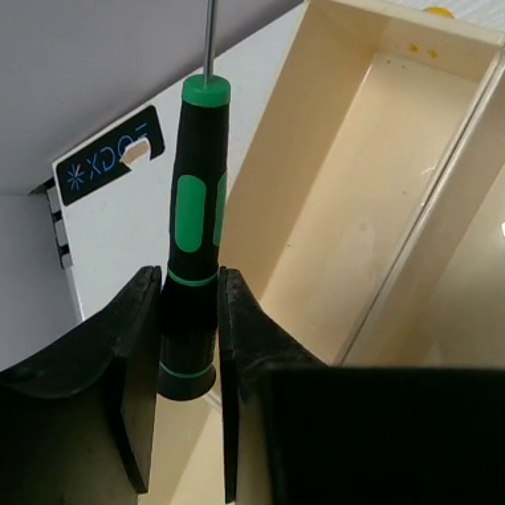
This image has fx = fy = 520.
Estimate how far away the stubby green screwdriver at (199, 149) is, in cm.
11.7
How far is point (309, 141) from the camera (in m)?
0.239
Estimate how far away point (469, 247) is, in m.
0.222
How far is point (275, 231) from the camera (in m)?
0.256
